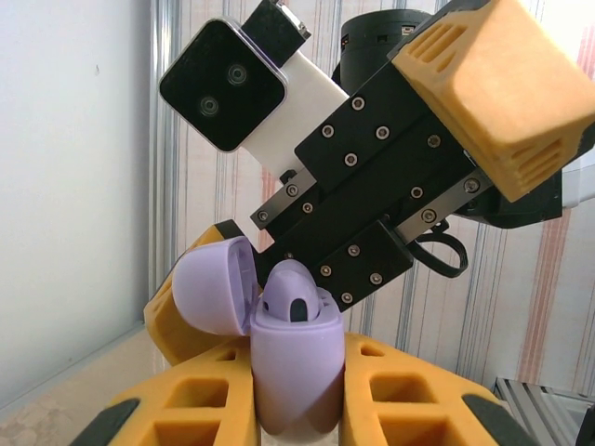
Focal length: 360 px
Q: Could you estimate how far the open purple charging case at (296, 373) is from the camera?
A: 68 mm
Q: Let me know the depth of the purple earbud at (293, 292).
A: 74 mm
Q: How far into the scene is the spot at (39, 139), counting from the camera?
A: 591 mm
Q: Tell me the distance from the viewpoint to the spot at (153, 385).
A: 71 mm
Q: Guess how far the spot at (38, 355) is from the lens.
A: 645 mm
